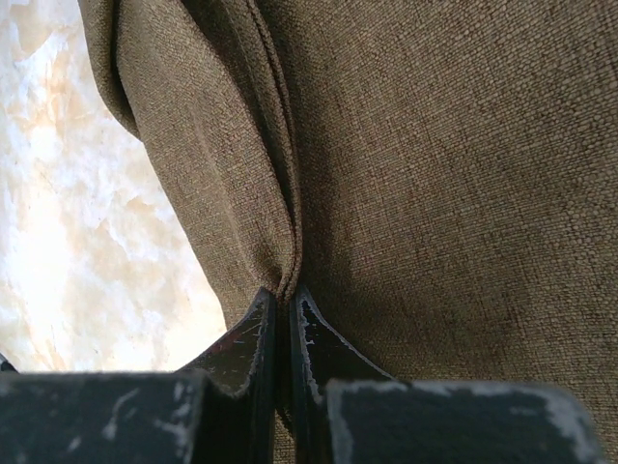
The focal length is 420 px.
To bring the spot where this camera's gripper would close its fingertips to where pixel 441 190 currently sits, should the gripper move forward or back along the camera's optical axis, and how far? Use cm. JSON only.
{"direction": "back", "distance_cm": 2.9}

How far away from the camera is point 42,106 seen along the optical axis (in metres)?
0.228

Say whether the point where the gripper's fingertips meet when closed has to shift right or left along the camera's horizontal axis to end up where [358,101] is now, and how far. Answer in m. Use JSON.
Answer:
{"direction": "right", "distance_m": 0.023}

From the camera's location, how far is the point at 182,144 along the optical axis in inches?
6.22

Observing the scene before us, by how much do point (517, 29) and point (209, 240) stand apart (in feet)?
0.396

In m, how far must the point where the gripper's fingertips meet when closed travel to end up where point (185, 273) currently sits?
0.064

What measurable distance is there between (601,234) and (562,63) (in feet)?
0.142

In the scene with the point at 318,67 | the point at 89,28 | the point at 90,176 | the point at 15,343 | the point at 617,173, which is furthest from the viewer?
the point at 15,343

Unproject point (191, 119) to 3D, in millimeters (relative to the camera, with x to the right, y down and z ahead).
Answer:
(-42, -40, 149)

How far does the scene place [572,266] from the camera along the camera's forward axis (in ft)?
0.358

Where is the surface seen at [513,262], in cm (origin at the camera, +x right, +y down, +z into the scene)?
(5.5, 0.8, 11.4)

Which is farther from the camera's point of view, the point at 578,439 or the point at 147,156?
the point at 147,156

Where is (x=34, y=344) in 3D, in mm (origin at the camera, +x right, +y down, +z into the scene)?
(-192, 79, 283)

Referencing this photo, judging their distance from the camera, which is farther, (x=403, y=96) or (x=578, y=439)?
(x=403, y=96)

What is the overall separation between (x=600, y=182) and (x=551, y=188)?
0.035ft

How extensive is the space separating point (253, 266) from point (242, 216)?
0.017 metres

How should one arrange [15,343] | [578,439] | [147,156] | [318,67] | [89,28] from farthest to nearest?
[15,343], [147,156], [89,28], [318,67], [578,439]

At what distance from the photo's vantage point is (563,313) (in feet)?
0.365

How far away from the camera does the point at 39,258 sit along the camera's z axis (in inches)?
10.22

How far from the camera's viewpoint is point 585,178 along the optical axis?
105mm

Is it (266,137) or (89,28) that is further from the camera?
(89,28)

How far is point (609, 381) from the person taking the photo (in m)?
0.111

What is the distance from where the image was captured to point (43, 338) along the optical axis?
275 mm

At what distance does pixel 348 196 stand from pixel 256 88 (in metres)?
0.046

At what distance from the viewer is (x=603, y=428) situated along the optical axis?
0.114 metres

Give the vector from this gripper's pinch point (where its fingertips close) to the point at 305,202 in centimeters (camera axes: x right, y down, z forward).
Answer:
(0.7, -3.1, -0.9)

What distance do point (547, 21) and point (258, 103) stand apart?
8.1 centimetres
